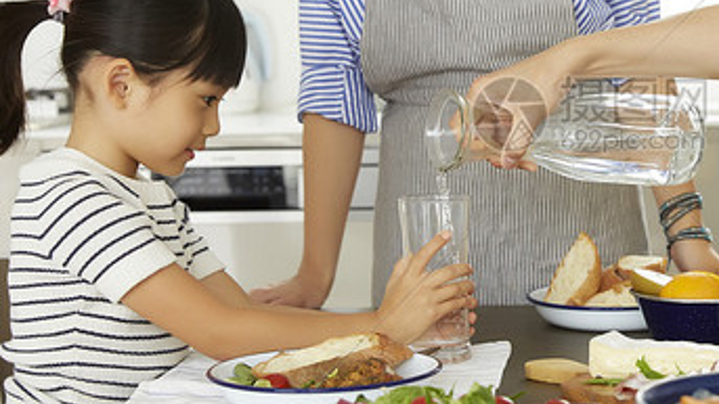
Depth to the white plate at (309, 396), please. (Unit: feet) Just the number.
6.0
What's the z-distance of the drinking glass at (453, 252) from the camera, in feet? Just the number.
6.8
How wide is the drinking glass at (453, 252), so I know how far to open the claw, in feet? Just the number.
0.2
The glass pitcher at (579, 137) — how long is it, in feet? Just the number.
0.9
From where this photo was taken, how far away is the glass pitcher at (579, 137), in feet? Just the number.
7.2
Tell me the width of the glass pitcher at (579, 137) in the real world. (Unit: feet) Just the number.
0.3
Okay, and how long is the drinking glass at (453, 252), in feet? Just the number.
0.5
